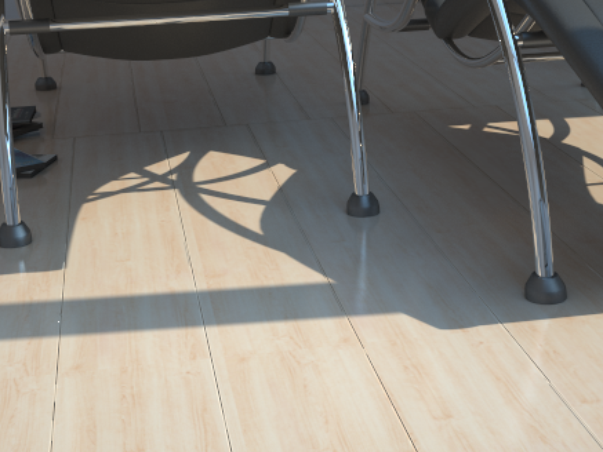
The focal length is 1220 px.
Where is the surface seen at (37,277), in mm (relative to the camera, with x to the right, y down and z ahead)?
(-519, 103, 2410)

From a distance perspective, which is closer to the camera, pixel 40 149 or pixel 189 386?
pixel 189 386

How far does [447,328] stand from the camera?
2.07 m

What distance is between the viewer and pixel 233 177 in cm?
306

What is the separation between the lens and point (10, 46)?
5.17 m

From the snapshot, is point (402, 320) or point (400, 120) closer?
point (402, 320)

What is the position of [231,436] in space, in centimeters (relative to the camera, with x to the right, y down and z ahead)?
(-10, 30, 173)

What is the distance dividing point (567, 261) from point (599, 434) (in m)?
0.72

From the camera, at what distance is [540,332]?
2.04 metres

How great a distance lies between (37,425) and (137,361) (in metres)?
0.25

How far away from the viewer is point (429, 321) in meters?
2.11

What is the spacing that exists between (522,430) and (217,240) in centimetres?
103

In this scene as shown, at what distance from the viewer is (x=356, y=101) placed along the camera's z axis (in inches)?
107

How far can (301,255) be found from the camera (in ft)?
8.10

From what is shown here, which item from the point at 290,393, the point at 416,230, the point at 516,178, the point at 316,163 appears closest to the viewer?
the point at 290,393

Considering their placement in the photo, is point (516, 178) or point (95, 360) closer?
point (95, 360)

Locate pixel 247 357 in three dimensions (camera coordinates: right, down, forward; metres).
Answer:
(-0.09, 0.22, 1.99)

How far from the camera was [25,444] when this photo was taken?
1734 mm

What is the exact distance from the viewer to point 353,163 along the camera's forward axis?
8.91 ft

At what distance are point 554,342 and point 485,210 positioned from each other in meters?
0.74

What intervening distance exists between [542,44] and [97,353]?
1.00 m

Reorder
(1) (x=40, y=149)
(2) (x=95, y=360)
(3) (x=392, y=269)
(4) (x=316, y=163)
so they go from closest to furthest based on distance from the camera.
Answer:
1. (2) (x=95, y=360)
2. (3) (x=392, y=269)
3. (4) (x=316, y=163)
4. (1) (x=40, y=149)

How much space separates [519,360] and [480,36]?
1.22 metres
